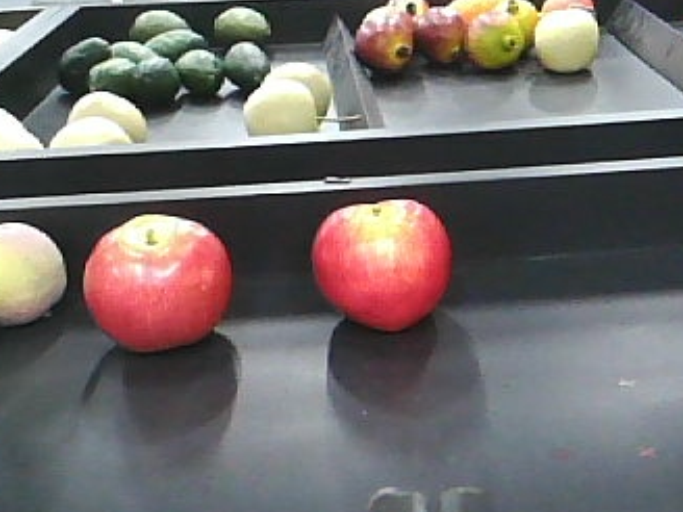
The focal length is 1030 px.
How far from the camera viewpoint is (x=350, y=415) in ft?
2.119

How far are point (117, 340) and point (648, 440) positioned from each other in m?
0.362

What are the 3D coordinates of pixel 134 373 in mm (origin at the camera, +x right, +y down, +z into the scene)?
(-142, 81, 718)

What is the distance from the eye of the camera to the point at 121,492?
0.592m

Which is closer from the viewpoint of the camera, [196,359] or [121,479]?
[121,479]

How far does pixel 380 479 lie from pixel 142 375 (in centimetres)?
21.1

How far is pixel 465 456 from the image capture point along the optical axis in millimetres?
591

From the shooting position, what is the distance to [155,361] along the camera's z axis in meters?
0.732

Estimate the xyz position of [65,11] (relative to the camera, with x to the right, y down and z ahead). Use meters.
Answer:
(-0.400, -0.355, 1.575)

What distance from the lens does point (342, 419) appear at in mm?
642

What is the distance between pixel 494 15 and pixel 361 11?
27.0 centimetres

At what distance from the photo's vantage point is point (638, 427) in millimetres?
602

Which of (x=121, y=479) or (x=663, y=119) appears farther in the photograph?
(x=663, y=119)

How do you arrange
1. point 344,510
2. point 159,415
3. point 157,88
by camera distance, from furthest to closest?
point 157,88, point 159,415, point 344,510

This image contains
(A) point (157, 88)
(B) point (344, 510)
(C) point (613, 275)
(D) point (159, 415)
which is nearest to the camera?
(B) point (344, 510)

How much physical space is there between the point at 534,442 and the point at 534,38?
0.934m

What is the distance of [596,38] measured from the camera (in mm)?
1342

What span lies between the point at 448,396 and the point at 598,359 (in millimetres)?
110

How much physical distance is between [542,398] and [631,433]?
6.6 centimetres

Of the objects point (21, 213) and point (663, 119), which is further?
point (663, 119)

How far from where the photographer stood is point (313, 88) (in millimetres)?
1143

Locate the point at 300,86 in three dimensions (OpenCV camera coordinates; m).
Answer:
(-0.042, -0.175, 1.085)

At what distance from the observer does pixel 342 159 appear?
927 mm
